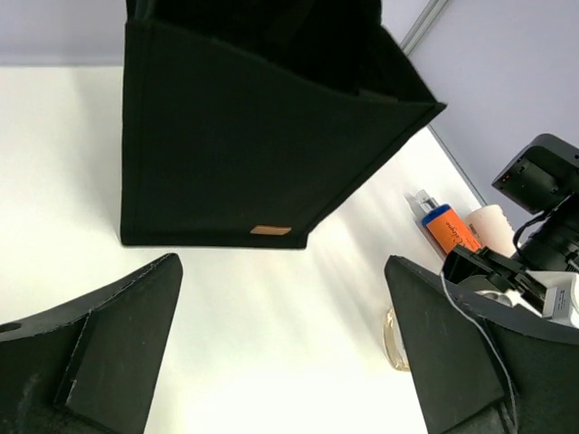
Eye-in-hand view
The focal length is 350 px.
1. I want the one farther from the camera, the spot at (109, 325) or the spot at (109, 101).
The spot at (109, 101)
2. What is the distance between the camera and the spot at (507, 70)?
73.1 centimeters
3. Going by depth from the camera, is the spot at (264, 350) the nearer one relative to the spot at (467, 120)?
Yes
4. I'd like to know how much farther the spot at (507, 35) is than the spot at (351, 364) from where the camera is.
24.5 centimeters
5. What is the Euclidean distance between the spot at (109, 325) and the spot at (467, 120)?
91.2 centimeters
